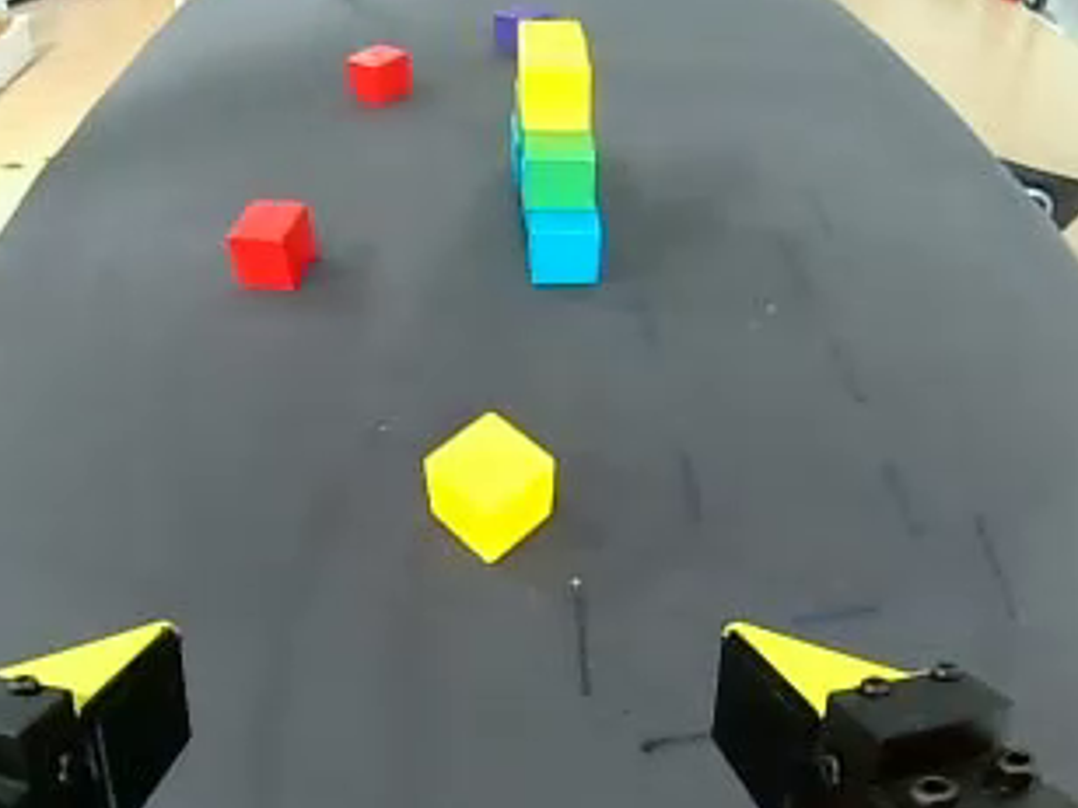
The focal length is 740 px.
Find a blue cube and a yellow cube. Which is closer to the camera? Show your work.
Blue cube: pixel (561, 236), depth ≈ 31.4 cm
Yellow cube: pixel (491, 480), depth ≈ 22.4 cm
Depths: 22.4 < 31.4
Closer: yellow cube
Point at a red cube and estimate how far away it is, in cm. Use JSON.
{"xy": [271, 243], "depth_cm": 32.0}
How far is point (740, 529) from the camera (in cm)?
23.9
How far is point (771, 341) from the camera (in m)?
0.298
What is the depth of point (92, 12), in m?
3.199
